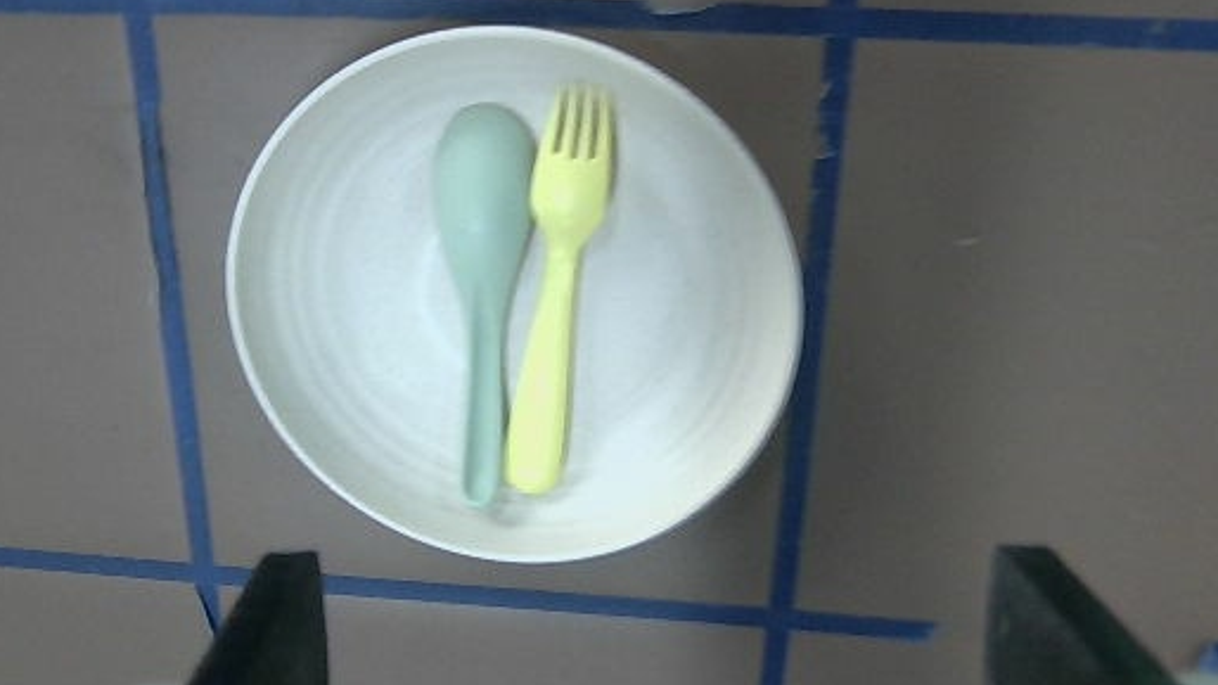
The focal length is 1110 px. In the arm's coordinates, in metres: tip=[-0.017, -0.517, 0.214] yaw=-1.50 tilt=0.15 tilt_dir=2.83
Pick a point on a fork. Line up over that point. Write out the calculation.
Fork: pixel (572, 169)
Going straight down, the gripper lands at: (659, 181)
Offset right in the picture ≈ -0.029 m
Offset up in the picture ≈ 0.007 m
Picture right, in the arm's axes = (cos(yaw), sin(yaw)) = (cos(-1.50), sin(-1.50)) = (0.071, -0.997)
Picture up, in the arm's axes = (-sin(yaw), cos(yaw)) = (0.997, 0.071)
Move = offset right × picture right + offset up × picture up = -0.029 × (0.071, -0.997) + 0.007 × (0.997, 0.071) = (0.005, 0.029) m
Goal = tip + move = (-0.017, -0.517) + (0.005, 0.029) = (-0.012, -0.488) m
Distance to move = √(0.005² + 0.029²) = 0.029 m
Lined up before the move (within 0.02 m)? 0.029 ≥ 0.02, so no
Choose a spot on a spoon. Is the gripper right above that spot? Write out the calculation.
Spoon: pixel (484, 157)
Going straight down, the gripper lands at: (659, 181)
Offset right in the picture ≈ -0.058 m
Offset up in the picture ≈ 0.011 m
Picture right, in the arm's axes = (cos(yaw), sin(yaw)) = (cos(-1.50), sin(-1.50)) = (0.071, -0.997)
Picture up, in the arm's axes = (-sin(yaw), cos(yaw)) = (0.997, 0.071)
Move = offset right × picture right + offset up × picture up = -0.058 × (0.071, -0.997) + 0.011 × (0.997, 0.071) = (0.007, 0.059) m
Goal = tip + move = (-0.017, -0.517) + (0.007, 0.059) = (-0.010, -0.458) m
Distance to move = √(0.007² + 0.059²) = 0.059 m
Lined up (within 0.02 m)? 0.059 ≥ 0.02, so no
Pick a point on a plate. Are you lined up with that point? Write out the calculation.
Plate: pixel (347, 323)
Going straight down, the gripper lands at: (659, 181)
Offset right in the picture ≈ -0.115 m
Offset up in the picture ≈ -0.054 m
Picture right, in the arm's axes = (cos(yaw), sin(yaw)) = (cos(-1.50), sin(-1.50)) = (0.071, -0.997)
Picture up, in the arm's axes = (-sin(yaw), cos(yaw)) = (0.997, 0.071)
Move = offset right × picture right + offset up × picture up = -0.115 × (0.071, -0.997) + (-0.054) × (0.997, 0.071) = (-0.062, 0.111) m
Goal = tip + move = (-0.017, -0.517) + (-0.062, 0.111) = (-0.079, -0.406) m
Distance to move = √((-0.062)² + 0.111²) = 0.127 m
Lined up (within 0.02 m)? 0.127 ≥ 0.02, so no
